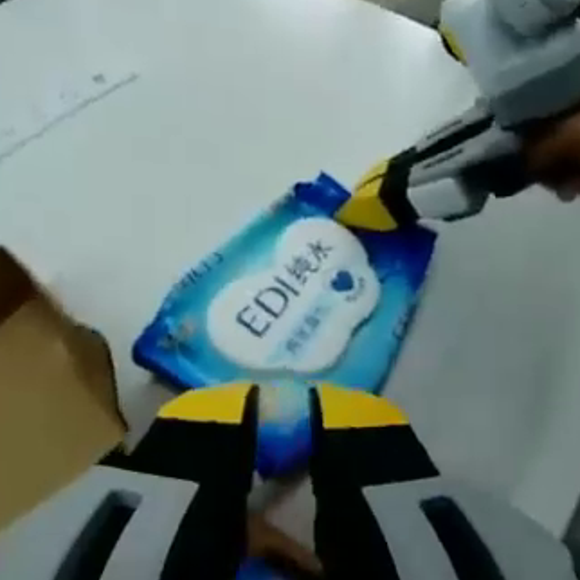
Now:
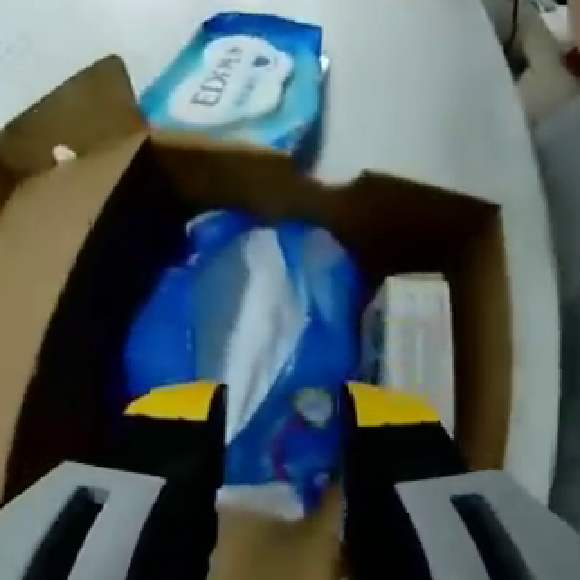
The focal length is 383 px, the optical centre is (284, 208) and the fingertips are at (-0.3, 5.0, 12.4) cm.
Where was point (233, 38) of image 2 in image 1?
[326, 223]
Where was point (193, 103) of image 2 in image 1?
[237, 322]
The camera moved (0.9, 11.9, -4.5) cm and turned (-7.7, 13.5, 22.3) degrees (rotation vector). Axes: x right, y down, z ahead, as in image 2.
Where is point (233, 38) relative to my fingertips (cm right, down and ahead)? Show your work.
Match in image 1: (326, 223)
Lens distortion: too large to triangulate
Depth by eye ~ 29.2 cm
Right of the camera ~ -4.2 cm
Down from the camera ~ -14.0 cm
From the fingertips = (right, down, depth) - fingertips = (-4.2, -14.0, 29.2) - (-0.3, 5.0, 12.4) = (-3.9, -19.0, 16.8) cm
Is that point where the fingertips would close? no
